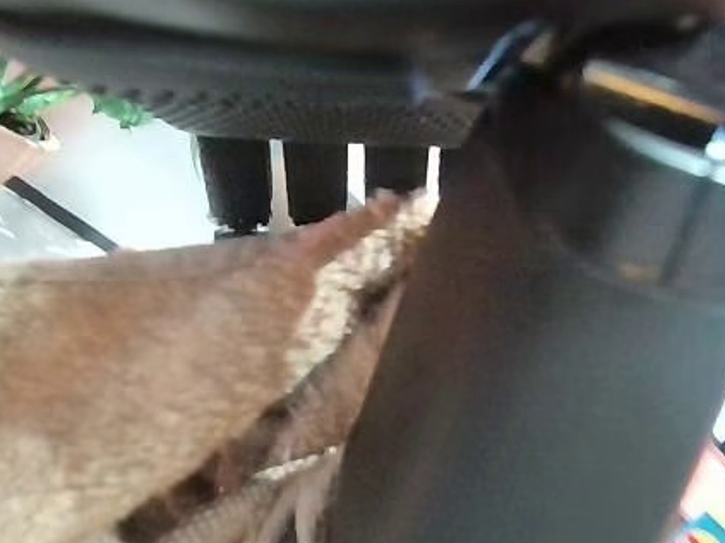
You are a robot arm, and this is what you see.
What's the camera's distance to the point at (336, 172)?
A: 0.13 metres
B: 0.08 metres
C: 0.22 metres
A
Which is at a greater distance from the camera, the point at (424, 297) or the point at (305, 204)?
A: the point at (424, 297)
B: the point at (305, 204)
B
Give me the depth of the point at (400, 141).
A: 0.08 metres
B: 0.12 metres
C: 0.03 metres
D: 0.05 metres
A
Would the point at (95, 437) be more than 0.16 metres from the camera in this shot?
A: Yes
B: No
B
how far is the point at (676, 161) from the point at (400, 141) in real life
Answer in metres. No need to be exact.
0.04 metres
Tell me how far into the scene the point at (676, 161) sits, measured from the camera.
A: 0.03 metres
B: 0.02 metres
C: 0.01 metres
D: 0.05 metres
D
